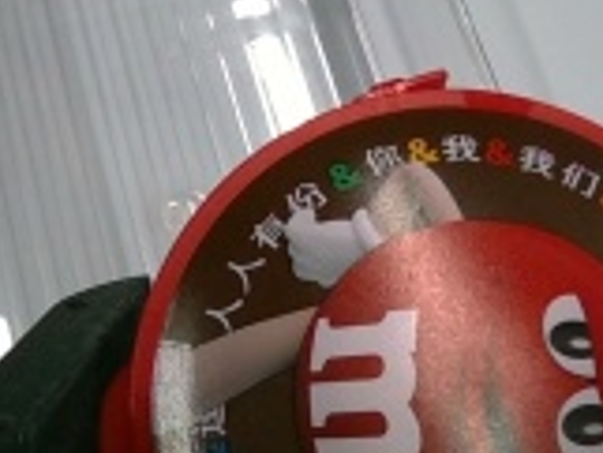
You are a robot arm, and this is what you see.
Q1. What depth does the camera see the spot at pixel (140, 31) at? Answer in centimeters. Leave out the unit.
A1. 28.2

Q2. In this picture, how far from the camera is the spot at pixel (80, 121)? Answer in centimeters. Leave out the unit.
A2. 26.9

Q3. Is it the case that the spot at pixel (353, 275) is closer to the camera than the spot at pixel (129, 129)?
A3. yes

